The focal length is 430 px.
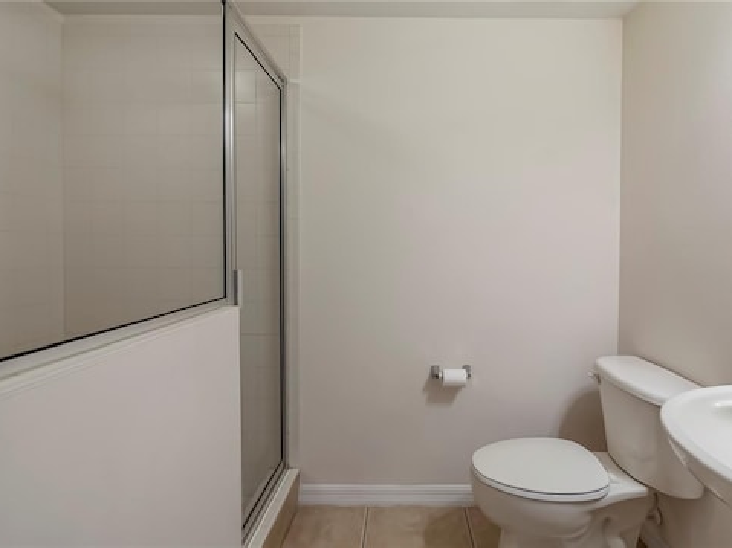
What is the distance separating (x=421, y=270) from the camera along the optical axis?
1872 mm

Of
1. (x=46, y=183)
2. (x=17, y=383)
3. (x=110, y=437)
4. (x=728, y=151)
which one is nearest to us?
(x=17, y=383)

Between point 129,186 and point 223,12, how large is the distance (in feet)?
2.09

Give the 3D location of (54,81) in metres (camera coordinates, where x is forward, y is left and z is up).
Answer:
(1.51, 1.09, 0.67)

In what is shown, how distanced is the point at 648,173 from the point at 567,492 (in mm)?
1211

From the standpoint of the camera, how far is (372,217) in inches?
73.5

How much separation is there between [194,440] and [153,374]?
268 millimetres

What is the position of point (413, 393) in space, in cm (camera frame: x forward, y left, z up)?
(190, -21, -53)

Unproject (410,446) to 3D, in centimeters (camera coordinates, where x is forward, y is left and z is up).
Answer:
(191, -20, -78)

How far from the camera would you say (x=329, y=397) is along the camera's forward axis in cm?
191

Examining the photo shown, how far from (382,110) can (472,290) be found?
2.88 feet

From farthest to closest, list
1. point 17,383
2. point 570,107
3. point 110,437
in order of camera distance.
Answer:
point 570,107
point 110,437
point 17,383

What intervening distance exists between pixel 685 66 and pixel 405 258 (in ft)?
3.94

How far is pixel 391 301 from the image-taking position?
6.19 feet

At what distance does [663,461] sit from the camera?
1.29m

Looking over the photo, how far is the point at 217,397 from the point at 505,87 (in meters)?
1.65

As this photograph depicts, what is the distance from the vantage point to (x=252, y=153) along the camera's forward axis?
1585mm

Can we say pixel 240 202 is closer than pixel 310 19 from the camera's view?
Yes

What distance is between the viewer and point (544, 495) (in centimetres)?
125

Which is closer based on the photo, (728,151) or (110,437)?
(110,437)

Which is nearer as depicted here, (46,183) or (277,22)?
(46,183)

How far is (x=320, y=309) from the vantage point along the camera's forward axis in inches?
74.8

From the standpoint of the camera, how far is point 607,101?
1810mm
